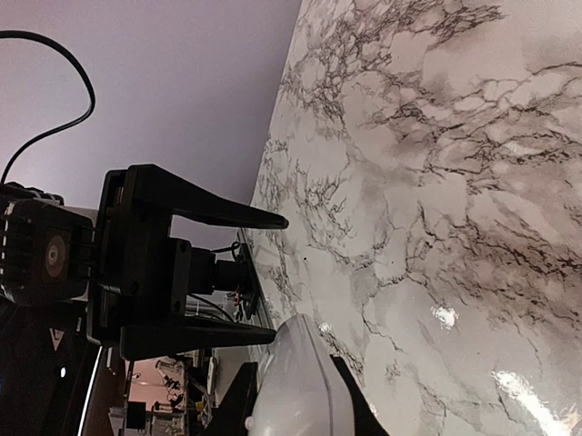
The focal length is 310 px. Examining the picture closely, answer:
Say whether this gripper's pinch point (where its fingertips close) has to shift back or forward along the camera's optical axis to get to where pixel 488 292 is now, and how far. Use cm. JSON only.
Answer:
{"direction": "forward", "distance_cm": 3.6}

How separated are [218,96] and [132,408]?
3615 millimetres

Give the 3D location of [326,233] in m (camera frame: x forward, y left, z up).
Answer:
(0.322, -0.043, -0.019)

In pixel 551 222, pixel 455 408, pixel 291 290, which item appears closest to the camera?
pixel 551 222

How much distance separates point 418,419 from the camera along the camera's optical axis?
0.15 metres

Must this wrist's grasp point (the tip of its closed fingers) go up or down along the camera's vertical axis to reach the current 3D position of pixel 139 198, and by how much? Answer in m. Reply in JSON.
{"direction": "up", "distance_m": 0.060}

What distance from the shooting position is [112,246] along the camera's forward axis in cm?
14.6

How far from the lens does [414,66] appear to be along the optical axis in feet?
0.69

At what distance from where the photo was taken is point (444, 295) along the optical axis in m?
0.16

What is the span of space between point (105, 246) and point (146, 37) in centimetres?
64.6

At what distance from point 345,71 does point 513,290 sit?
29.5cm

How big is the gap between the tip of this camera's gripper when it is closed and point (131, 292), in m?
0.10

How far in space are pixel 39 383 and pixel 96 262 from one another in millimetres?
3867

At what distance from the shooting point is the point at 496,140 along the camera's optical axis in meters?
0.14

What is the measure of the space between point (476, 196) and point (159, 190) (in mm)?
167

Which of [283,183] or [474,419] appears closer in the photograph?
[474,419]

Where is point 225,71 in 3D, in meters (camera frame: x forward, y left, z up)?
(0.646, 0.133, 0.325)

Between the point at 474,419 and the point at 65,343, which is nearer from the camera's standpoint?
the point at 474,419

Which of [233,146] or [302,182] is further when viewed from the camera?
[233,146]

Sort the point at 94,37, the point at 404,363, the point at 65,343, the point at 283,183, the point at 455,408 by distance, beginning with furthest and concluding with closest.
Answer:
the point at 65,343 → the point at 94,37 → the point at 283,183 → the point at 404,363 → the point at 455,408

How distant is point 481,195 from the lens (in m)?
0.14

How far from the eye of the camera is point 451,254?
15.9cm

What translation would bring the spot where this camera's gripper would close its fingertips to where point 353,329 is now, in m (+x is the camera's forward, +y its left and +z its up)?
(0.148, -0.055, -0.042)

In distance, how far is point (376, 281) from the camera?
22.5 centimetres

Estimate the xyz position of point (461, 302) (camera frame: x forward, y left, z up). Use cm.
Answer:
(14.6, -9.5, -4.7)

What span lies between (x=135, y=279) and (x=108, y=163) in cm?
63.7

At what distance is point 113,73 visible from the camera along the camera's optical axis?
595 mm
